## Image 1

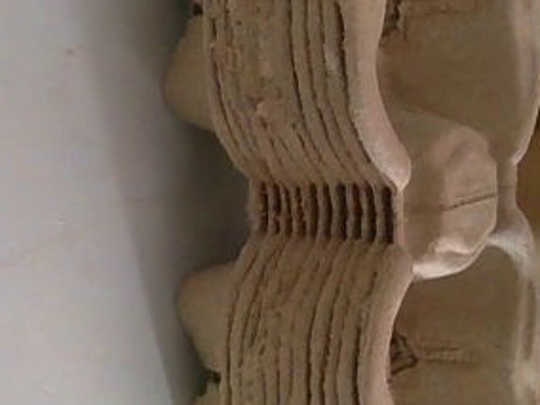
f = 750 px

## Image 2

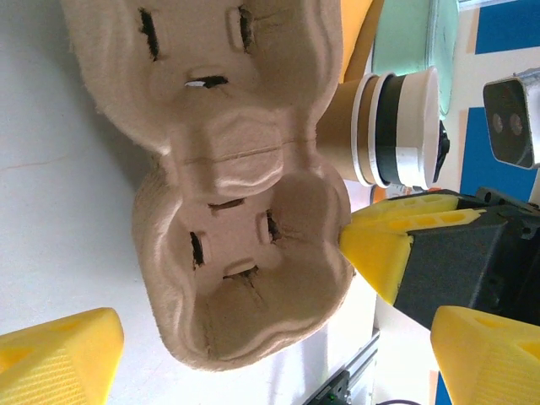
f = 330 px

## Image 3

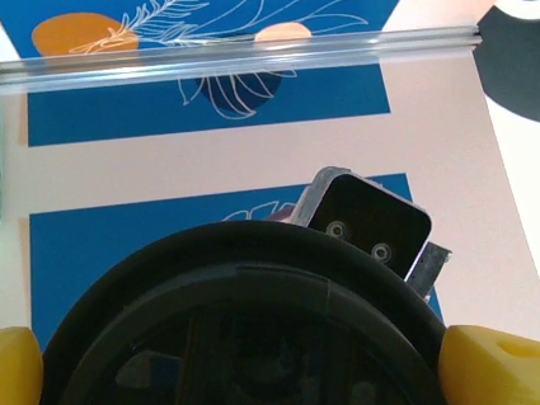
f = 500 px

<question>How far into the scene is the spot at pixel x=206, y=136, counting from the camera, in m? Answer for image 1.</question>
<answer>0.237</answer>
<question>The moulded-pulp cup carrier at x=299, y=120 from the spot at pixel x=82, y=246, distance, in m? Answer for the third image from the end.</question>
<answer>0.073</answer>
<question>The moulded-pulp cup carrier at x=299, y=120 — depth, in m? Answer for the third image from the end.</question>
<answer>0.169</answer>
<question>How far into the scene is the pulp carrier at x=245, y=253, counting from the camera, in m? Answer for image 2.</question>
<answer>0.168</answer>
